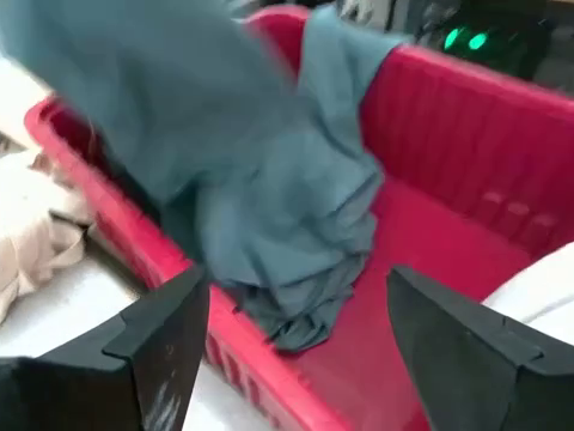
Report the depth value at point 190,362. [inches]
Looks like 3.3 inches.

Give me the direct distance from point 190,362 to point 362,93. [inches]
Roughly 22.2 inches in a straight line.

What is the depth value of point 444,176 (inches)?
Roughly 22.4 inches.

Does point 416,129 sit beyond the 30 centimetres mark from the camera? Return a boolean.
True

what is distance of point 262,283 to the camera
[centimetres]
About 44.7 centimetres.

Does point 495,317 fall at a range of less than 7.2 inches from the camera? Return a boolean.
True

